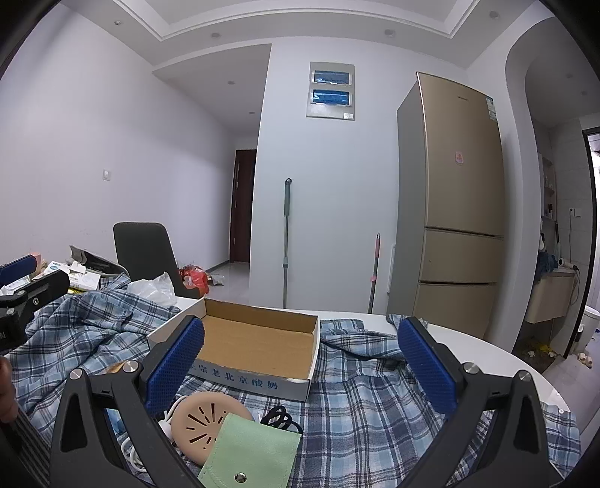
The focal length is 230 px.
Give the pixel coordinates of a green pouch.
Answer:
(251,454)

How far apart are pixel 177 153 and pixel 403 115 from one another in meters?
2.455

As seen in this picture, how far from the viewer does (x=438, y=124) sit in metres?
0.831

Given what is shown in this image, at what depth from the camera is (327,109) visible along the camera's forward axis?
53.32 inches

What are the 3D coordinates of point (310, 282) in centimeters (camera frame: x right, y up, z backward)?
(7.5, -21.2, -150.8)

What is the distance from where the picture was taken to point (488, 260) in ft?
2.910

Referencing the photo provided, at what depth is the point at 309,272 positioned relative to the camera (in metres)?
1.502

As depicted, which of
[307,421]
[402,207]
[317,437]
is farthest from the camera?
[402,207]

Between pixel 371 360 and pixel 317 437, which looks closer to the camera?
pixel 317 437

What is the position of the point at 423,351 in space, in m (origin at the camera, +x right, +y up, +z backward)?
(0.052, -0.042, -0.079)

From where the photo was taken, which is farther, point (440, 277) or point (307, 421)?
point (440, 277)

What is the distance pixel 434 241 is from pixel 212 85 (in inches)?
107.41

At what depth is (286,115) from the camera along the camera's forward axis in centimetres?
139.1

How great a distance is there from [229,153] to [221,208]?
1.063 m

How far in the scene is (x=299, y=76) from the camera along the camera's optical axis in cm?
133.3

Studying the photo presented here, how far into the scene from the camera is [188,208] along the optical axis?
2.806 m

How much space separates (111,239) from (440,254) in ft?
7.744

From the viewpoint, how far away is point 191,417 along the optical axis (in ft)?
0.499
